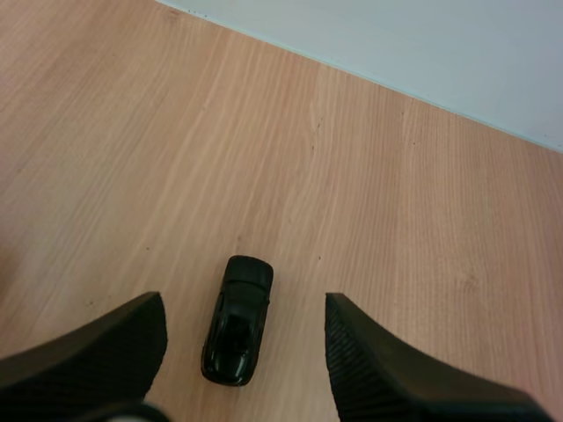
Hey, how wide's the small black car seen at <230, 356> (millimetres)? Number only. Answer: 26
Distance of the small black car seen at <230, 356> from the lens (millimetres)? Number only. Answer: 164
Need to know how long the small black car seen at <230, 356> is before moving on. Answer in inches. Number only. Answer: 2.6
